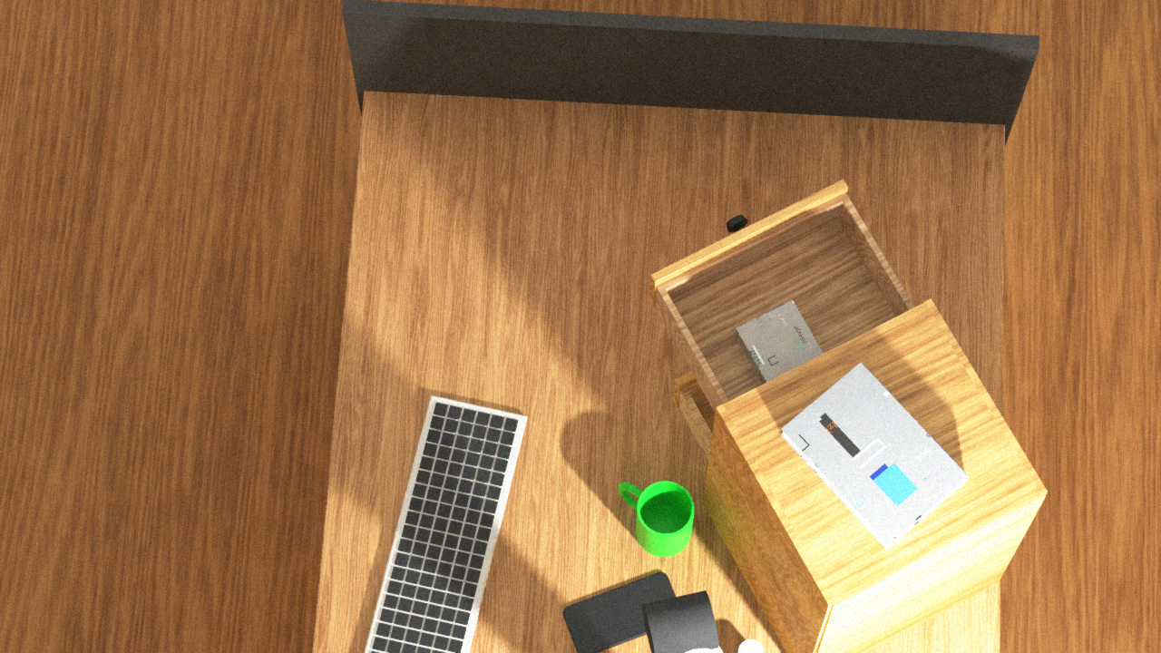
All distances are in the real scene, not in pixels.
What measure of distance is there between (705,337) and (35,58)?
5.327 ft

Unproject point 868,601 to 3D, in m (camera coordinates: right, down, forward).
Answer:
(0.337, 0.322, 3.343)

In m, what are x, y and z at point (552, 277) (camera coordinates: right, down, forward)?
(-0.037, -0.065, 3.828)

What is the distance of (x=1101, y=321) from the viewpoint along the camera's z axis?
448.2 centimetres

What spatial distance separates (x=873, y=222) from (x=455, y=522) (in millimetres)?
701

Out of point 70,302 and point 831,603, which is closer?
point 831,603

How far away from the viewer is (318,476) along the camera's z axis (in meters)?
4.400

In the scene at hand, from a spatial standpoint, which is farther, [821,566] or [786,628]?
[786,628]

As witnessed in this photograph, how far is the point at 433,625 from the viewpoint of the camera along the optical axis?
3.652 metres

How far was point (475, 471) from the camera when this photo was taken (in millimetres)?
3721

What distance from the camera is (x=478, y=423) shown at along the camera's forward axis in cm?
374.2

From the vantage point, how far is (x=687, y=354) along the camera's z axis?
3430mm

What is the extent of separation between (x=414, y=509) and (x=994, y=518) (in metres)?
0.804

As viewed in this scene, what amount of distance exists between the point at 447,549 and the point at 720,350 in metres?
0.481

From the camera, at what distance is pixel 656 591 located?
3675 millimetres

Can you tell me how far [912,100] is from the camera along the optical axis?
3842 mm

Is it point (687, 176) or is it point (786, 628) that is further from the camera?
point (687, 176)
